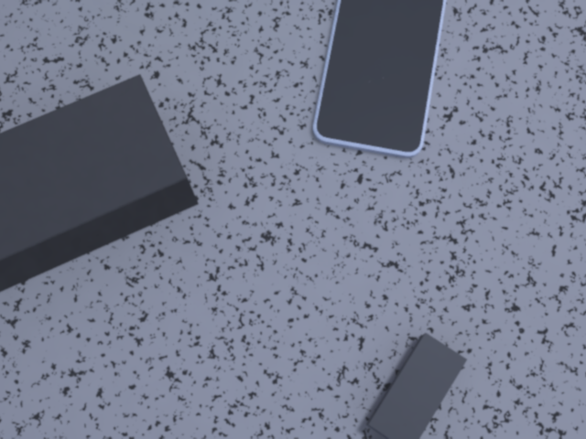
what depth is the surface at (117, 424) at
A rough figure will do. Spell it out.
Five hundred twenty-four millimetres.

what depth is the surface at (306, 337) at
A rough figure will do. Spell it out.
Five hundred thirty-seven millimetres.

what depth is the block at (417, 390) at
A rough figure will do. Spell it out.
Five hundred seven millimetres.

what depth is the box at (43, 194) at
A rough figure will do. Spell it out.
Four hundred ninety-eight millimetres.

what depth is the surface at (428, 73) at
A rough figure will do. Spell it out.
Five hundred seventy-four millimetres.

what depth is the surface at (16, 71) at
A rough figure will do. Spell it out.
Five hundred eighty-four millimetres.

How far does the camera sit from the surface at (403, 383)? A rough figure will do. Spell it out.
Five hundred eight millimetres.

